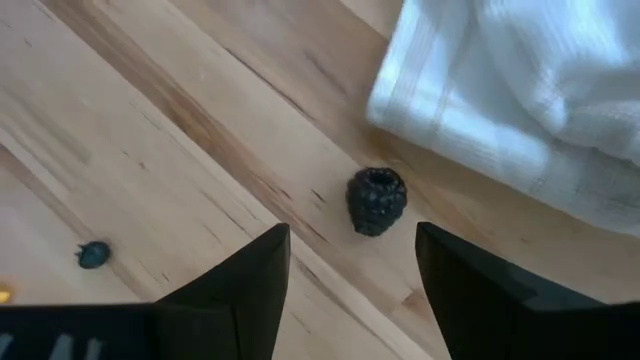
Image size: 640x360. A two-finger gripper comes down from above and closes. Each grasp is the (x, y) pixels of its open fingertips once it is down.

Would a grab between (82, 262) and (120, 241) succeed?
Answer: Yes

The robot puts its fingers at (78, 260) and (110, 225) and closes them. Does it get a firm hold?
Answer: Yes

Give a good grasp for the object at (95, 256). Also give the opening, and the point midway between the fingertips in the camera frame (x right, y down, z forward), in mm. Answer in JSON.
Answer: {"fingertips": [[86, 222], [114, 281]], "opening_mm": 37, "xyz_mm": [-126, 40, 179]}

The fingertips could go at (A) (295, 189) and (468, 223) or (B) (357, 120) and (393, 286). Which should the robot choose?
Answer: A

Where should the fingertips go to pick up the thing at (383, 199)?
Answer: [[325, 171], [427, 226]]

